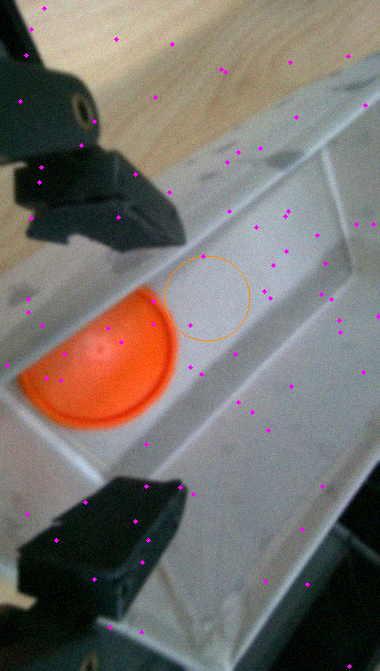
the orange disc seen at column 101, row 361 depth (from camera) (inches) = 13
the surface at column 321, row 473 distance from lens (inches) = 13
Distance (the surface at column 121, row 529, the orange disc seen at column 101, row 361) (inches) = 11
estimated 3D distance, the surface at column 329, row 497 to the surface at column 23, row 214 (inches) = 14
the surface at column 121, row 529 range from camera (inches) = 3
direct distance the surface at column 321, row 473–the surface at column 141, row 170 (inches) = 13
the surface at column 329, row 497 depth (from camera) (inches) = 12
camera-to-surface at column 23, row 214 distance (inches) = 11
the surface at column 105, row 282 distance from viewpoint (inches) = 6
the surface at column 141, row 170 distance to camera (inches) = 13
